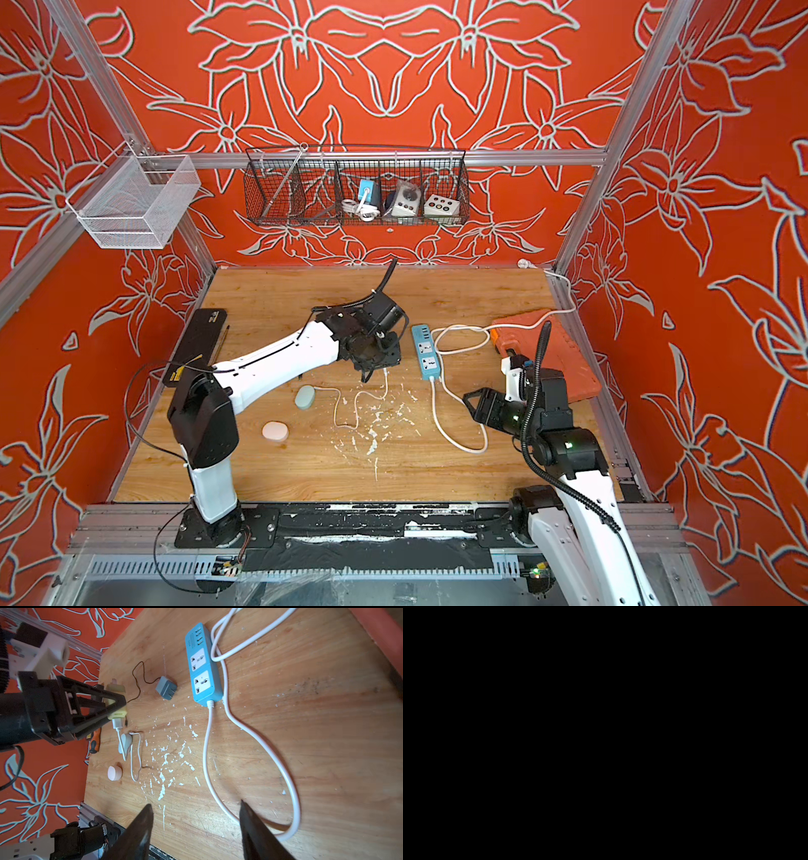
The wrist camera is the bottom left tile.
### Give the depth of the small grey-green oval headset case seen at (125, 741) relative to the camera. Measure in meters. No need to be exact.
0.44 m

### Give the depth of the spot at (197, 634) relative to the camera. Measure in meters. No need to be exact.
0.30 m

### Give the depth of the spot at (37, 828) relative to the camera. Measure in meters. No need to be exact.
0.57 m

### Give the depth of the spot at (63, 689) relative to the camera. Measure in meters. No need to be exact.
0.19 m

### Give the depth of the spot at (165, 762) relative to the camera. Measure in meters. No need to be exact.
0.35 m

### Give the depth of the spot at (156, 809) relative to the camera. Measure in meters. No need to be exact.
0.34 m

